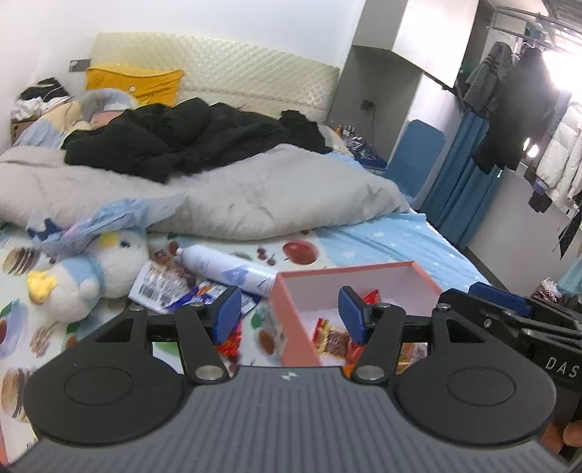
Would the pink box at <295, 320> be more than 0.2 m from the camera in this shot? yes
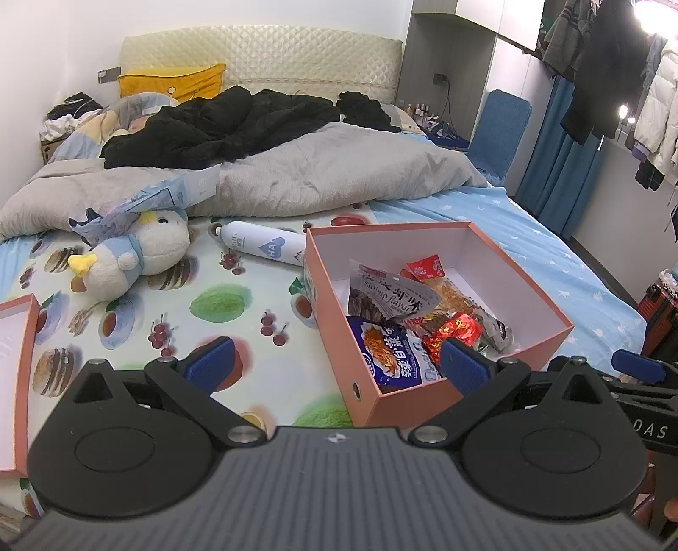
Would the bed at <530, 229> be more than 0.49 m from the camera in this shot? yes
